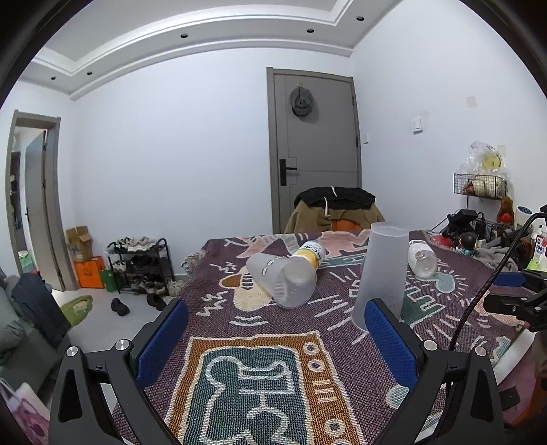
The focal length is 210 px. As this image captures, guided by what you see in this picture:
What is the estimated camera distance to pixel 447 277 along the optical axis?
374 mm

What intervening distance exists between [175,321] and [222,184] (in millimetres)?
1813

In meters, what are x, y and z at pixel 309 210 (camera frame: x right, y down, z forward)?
(0.203, -0.162, 1.218)

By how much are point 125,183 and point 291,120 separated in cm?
169.4

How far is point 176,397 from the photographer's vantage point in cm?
15.7

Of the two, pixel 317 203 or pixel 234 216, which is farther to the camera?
pixel 234 216

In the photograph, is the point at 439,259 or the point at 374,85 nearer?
the point at 439,259

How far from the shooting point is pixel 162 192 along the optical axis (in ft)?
5.64

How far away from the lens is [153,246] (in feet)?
5.40

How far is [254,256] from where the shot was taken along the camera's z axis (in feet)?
1.46

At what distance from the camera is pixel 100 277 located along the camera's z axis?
5.540ft

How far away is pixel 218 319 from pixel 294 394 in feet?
0.59

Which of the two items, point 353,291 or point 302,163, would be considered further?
point 302,163

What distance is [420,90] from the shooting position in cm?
84.5

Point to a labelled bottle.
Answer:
[309, 254]

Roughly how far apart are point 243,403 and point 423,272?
444mm

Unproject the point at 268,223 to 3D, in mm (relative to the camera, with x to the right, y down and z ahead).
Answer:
(-62, -134, 1920)

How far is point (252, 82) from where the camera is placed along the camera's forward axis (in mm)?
1549
